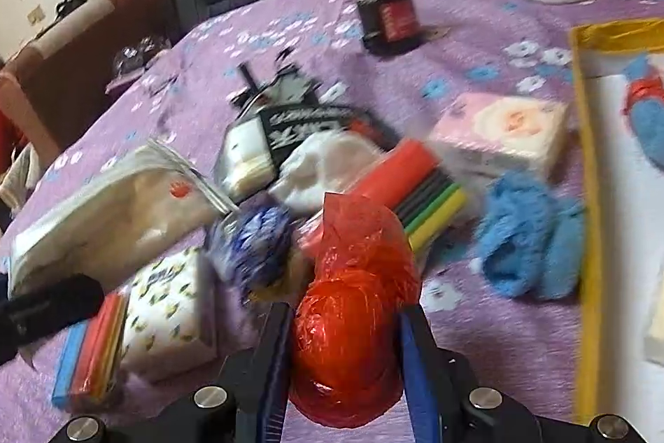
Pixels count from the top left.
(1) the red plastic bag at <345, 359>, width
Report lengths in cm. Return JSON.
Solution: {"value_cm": 2.6}
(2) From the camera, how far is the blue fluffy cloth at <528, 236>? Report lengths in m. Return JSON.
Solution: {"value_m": 0.168}
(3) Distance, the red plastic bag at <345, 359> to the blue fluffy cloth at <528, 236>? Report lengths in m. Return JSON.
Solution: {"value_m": 0.106}
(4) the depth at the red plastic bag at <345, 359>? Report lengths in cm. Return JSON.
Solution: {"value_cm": 9.9}
